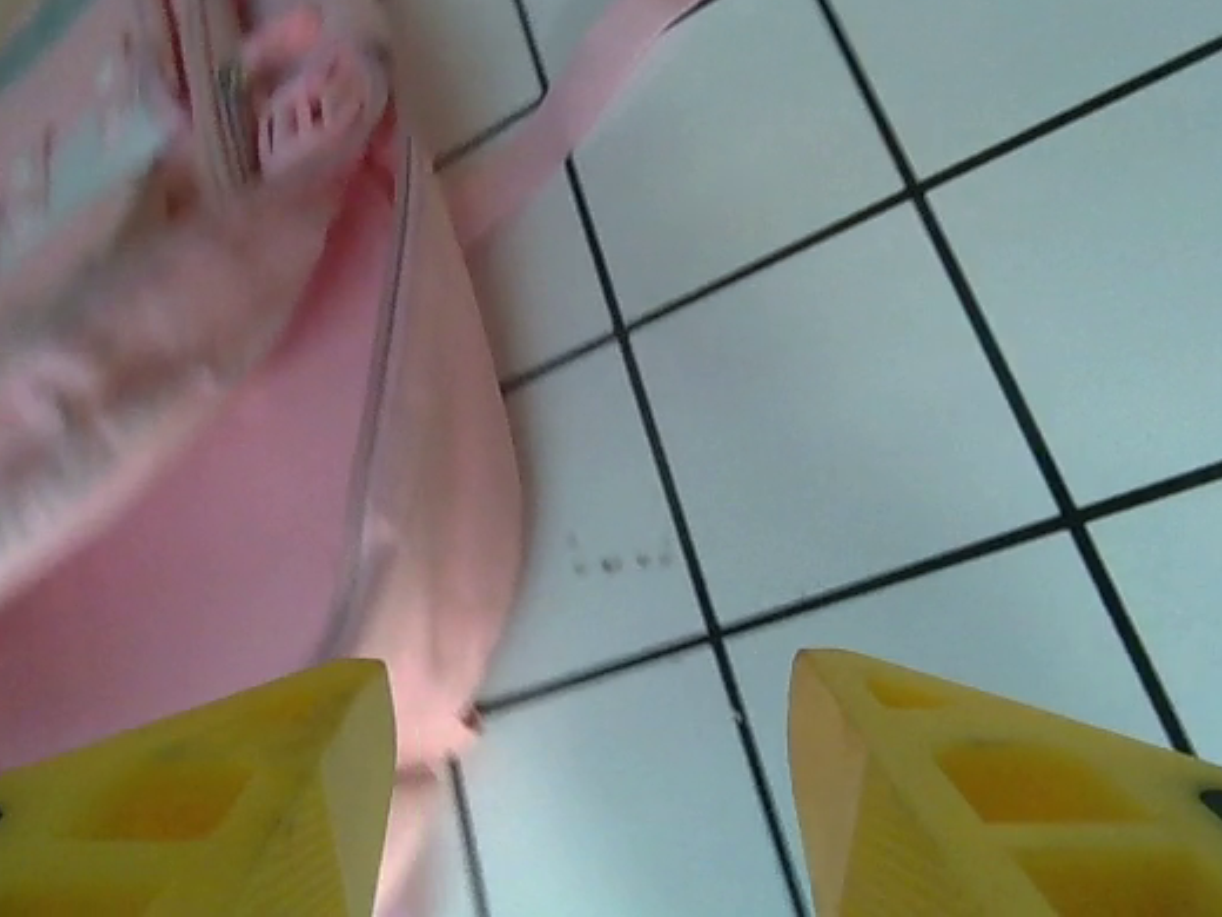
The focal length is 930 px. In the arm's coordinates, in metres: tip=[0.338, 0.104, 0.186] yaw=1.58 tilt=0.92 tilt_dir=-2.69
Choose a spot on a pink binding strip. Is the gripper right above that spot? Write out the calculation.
Pink binding strip: pixel (501, 182)
Spot straight below the gripper: (917, 691)
Error right in the image: about -0.123 m
Error up in the image: about 0.181 m
Image right, in the arm's axes = (cos(yaw), sin(yaw)) = (cos(1.58), sin(1.58)) = (-0.009, 1.000)
Image up, in the arm's axes = (-sin(yaw), cos(yaw)) = (-1.000, -0.009)
Move = error right * image right + error up * image up = -0.123 * (-0.009, 1.000) + 0.181 * (-1.000, -0.009) = (-0.180, -0.125) m
Target = tip + move = (0.338, 0.104) + (-0.180, -0.125) = (0.158, -0.021) m
Length of the move = sqrt((-0.180)^2 + (-0.125)^2) = 0.219 m
Lined up (within 0.02 m)? 0.219 >= 0.02, so no
